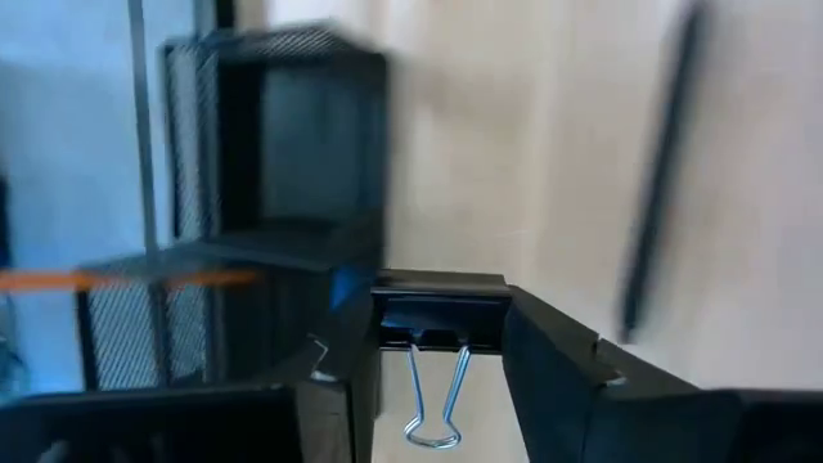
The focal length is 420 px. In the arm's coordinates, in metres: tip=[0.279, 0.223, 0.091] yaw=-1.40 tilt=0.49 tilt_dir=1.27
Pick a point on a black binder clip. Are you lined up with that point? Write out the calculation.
Black binder clip: at (441, 320)
Spot straight below the gripper: (452, 307)
Gap right in the image ≈ 0.002 m
Gap up in the image ≈ 0.001 m
Image right, in the arm's axes = (cos(yaw), sin(yaw)) = (cos(-1.40), sin(-1.40)) = (0.170, -0.985)
Image up, in the arm's axes = (-sin(yaw), cos(yaw)) = (0.985, 0.170)
Move = gap right * image right + gap up * image up = 0.002 * (0.170, -0.985) + 0.001 * (0.985, 0.170) = (0.001, -0.002) m
Goal = tip + move = (0.279, 0.223) + (0.001, -0.002) = (0.280, 0.221) m
Distance to move = sqrt(0.001^2 + (-0.002)^2) = 0.002 m
Lined up (within 0.02 m)? 0.002 < 0.02, so yes
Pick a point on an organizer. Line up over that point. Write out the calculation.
Organizer: at (278, 142)
Spot straight below the gripper: (452, 307)
Gap right in the image ≈ -0.146 m
Gap up in the image ≈ 0.055 m
Image right, in the arm's axes = (cos(yaw), sin(yaw)) = (cos(-1.40), sin(-1.40)) = (0.170, -0.985)
Image up, in the arm's axes = (-sin(yaw), cos(yaw)) = (0.985, 0.170)
Move = gap right * image right + gap up * image up = -0.146 * (0.170, -0.985) + 0.055 * (0.985, 0.170) = (0.029, 0.153) m
Goal = tip + move = (0.279, 0.223) + (0.029, 0.153) = (0.308, 0.376) m
Distance to move = sqrt(0.029^2 + 0.153^2) = 0.156 m
Already lined up (within 0.02 m)? 0.156 >= 0.02, so no
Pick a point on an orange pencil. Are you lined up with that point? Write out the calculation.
Orange pencil: at (52, 281)
Spot straight below the gripper: (452, 307)
Gap right in the image ≈ -0.161 m
Gap up in the image ≈ -0.007 m (measured parallel to the ground, though from here the point appears above the landing spot)
Image right, in the arm's axes = (cos(yaw), sin(yaw)) = (cos(-1.40), sin(-1.40)) = (0.170, -0.985)
Image up, in the arm's axes = (-sin(yaw), cos(yaw)) = (0.985, 0.170)
Move = gap right * image right + gap up * image up = -0.161 * (0.170, -0.985) + (-0.007) * (0.985, 0.170) = (-0.034, 0.157) m
Goal = tip + move = (0.279, 0.223) + (-0.034, 0.157) = (0.245, 0.380) m
Distance to move = sqrt((-0.034)^2 + 0.157^2) = 0.161 m
Lined up (within 0.02 m)? 0.161 >= 0.02, so no
